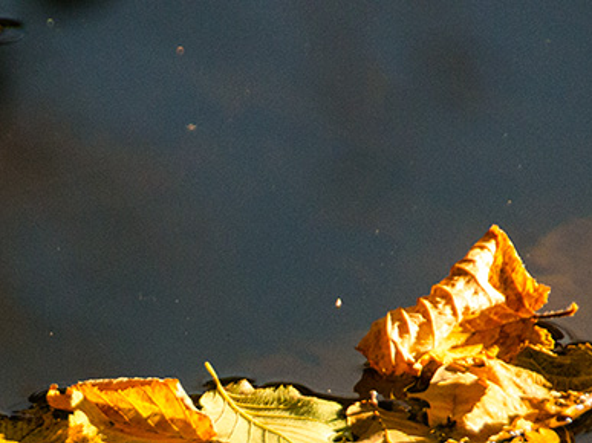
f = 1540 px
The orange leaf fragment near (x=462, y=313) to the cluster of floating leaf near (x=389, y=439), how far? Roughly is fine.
About 6 centimeters.
